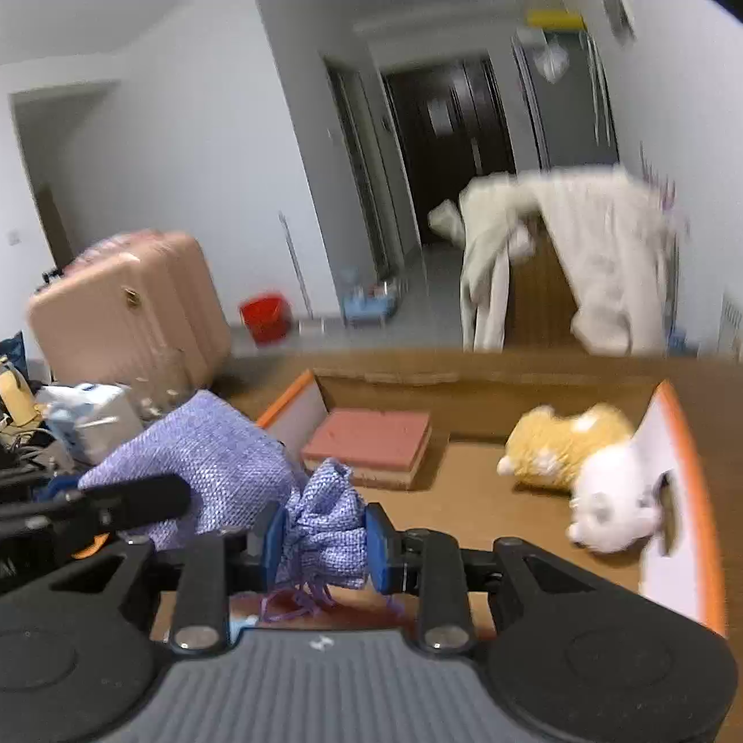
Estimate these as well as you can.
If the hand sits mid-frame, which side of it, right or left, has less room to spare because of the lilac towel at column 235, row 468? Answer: Left
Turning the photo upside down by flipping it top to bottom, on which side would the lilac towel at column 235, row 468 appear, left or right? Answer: Left
